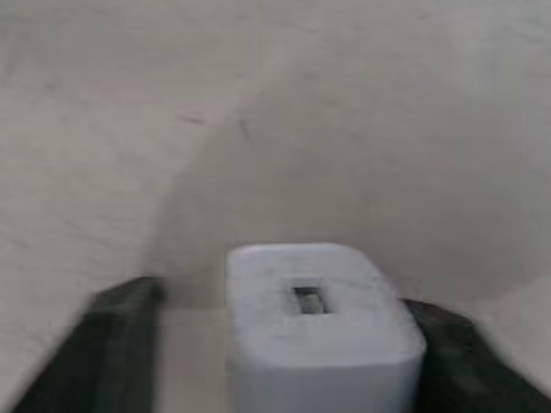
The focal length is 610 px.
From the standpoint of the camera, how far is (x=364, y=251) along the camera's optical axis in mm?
104

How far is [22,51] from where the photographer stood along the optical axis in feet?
0.29

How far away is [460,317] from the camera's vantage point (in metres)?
0.09

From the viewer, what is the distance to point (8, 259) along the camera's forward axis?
0.10 m

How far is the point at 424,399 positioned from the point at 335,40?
5.1 centimetres

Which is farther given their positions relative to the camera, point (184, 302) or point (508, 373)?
point (184, 302)

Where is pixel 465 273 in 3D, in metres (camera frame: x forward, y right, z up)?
(0.107, 0.032, -0.012)

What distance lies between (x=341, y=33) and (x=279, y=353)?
0.05 m

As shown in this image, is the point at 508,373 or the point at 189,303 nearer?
the point at 508,373

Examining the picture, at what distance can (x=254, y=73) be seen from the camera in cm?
9.1

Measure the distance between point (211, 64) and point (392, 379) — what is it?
5.0 cm

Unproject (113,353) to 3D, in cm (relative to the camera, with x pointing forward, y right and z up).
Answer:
(7.3, -2.0, -1.8)

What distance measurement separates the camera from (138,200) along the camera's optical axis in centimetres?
9.7

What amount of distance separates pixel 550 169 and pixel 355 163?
0.03 metres

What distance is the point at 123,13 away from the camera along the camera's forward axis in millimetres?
86

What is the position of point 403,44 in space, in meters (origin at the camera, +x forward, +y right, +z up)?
(0.092, 0.018, 0.023)

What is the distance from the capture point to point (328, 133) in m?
0.10

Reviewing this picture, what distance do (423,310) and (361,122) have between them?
0.03 meters

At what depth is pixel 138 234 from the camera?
99 mm

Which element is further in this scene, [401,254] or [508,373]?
[401,254]
